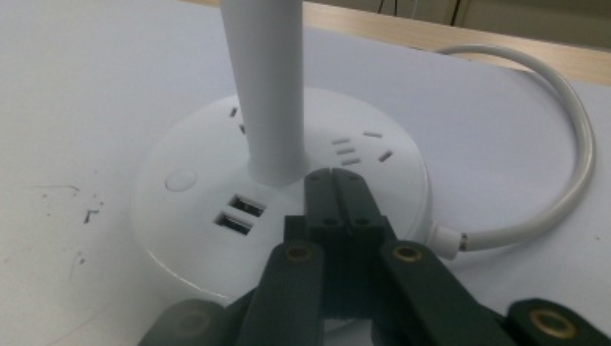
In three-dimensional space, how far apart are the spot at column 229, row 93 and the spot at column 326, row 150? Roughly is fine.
11 centimetres
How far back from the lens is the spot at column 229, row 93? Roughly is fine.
Approximately 23 centimetres.
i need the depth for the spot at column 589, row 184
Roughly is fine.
Around 16 centimetres.
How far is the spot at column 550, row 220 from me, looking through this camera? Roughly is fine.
Approximately 14 centimetres.
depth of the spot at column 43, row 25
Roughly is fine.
32 centimetres from the camera.
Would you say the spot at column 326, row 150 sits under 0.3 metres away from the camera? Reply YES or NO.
YES
